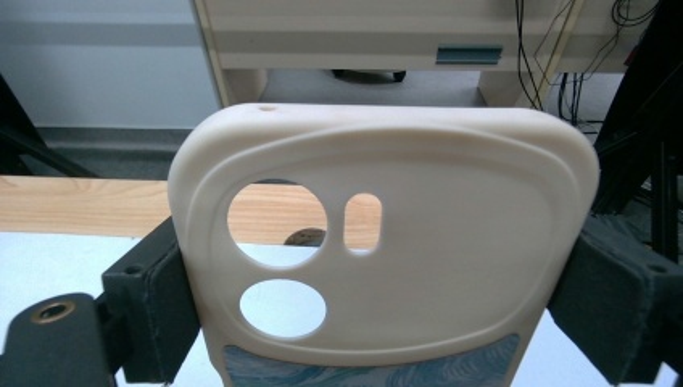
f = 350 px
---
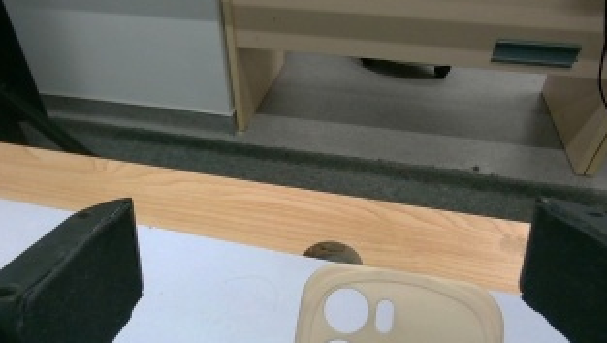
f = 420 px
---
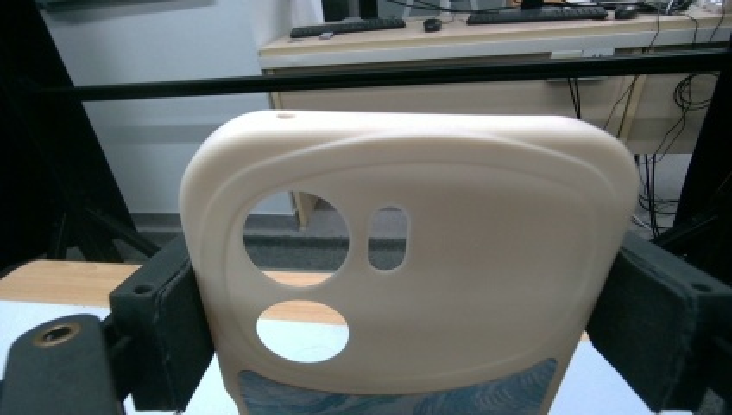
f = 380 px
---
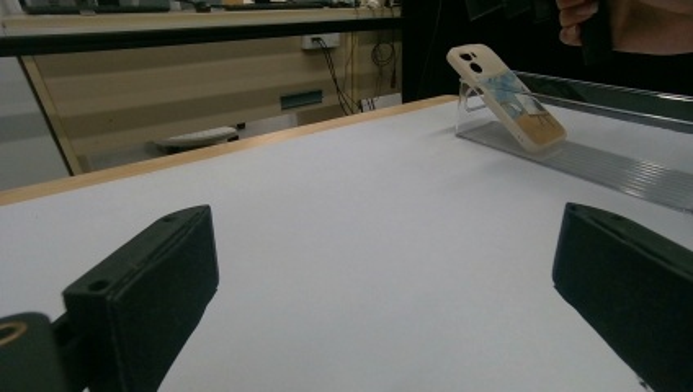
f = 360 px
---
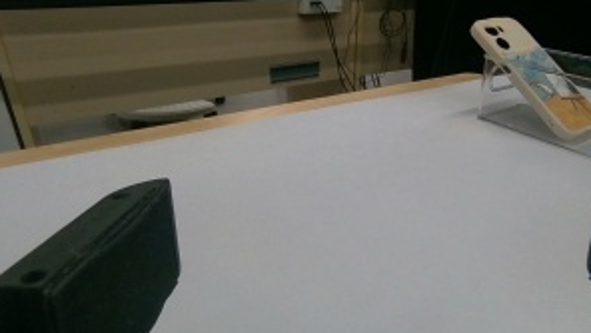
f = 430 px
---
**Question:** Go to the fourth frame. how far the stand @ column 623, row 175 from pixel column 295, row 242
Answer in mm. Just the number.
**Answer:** 330

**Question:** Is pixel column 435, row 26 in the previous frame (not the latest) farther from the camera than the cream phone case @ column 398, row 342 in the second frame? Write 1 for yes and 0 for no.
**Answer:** 1

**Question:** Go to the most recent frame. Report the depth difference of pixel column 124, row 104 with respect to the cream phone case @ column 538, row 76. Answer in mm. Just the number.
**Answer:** 1015

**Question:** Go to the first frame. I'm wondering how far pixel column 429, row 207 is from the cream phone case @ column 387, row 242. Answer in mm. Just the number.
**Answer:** 11

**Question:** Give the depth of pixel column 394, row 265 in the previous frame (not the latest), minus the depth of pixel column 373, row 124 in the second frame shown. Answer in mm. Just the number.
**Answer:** -1387

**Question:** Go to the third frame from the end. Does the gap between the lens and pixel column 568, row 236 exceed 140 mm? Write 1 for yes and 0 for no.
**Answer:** 0

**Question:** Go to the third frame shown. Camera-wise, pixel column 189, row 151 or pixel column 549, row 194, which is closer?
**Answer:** pixel column 549, row 194

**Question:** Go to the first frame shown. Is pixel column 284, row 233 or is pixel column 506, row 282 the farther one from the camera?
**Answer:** pixel column 284, row 233

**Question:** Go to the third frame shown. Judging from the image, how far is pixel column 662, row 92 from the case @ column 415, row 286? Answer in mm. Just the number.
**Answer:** 1461

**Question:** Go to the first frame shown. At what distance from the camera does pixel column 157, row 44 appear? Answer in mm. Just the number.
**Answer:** 1220

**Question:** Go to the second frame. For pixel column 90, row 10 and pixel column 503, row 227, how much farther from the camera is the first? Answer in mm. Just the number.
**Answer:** 1033

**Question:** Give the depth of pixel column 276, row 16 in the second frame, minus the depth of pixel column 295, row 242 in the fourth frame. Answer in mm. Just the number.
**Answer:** 1036

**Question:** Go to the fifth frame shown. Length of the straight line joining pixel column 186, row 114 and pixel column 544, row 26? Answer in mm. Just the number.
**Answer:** 1609

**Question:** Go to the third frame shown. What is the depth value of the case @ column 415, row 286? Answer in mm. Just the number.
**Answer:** 71

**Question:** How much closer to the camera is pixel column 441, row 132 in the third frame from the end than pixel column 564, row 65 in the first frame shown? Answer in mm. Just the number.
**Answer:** 1124

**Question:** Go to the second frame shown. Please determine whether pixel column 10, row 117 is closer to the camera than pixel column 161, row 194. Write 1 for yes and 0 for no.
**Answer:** 0

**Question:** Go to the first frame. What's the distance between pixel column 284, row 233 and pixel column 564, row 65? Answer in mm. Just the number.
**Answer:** 1278

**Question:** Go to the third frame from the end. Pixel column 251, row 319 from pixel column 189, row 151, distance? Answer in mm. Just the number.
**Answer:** 1627

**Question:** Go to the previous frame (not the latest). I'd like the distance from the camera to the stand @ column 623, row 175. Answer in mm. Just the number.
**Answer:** 350

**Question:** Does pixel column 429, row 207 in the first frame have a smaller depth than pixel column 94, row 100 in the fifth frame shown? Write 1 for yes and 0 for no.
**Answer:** 1

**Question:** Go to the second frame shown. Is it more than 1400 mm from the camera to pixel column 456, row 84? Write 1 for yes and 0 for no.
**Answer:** 1

